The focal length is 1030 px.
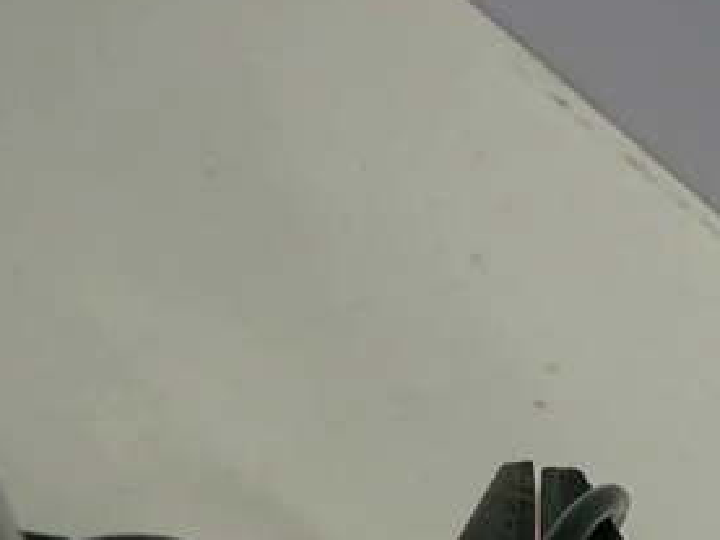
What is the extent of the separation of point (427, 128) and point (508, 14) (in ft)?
0.382

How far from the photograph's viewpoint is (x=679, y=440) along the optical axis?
2.053 feet

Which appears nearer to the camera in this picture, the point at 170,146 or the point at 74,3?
the point at 170,146

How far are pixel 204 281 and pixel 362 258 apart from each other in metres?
0.099

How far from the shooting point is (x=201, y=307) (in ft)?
2.124

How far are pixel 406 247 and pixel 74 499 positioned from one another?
249 millimetres

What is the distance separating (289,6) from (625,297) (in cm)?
31.9

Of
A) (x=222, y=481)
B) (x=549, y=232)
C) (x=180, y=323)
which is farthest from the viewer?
(x=549, y=232)

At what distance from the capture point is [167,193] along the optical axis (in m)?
0.684

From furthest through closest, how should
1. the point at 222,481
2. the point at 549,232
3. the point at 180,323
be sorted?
the point at 549,232
the point at 180,323
the point at 222,481

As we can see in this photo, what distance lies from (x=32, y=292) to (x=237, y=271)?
0.118 meters

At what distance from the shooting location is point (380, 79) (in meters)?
0.739

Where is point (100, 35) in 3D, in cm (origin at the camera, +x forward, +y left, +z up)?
(73.7, 17.1, 15.7)

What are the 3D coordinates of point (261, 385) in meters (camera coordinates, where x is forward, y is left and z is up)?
(0.626, 0.057, -0.069)

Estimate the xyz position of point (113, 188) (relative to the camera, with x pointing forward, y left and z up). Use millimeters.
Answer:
(682, 152, 51)

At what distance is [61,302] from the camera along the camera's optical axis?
0.644 metres

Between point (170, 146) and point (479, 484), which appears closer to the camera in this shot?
point (479, 484)

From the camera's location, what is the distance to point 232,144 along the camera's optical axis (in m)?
0.705

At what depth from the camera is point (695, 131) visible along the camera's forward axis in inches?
26.84

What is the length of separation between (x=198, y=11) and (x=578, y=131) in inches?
10.99

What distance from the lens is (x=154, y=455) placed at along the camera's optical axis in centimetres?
60.3

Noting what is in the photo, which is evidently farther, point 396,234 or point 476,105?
point 476,105

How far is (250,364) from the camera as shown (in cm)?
63.2
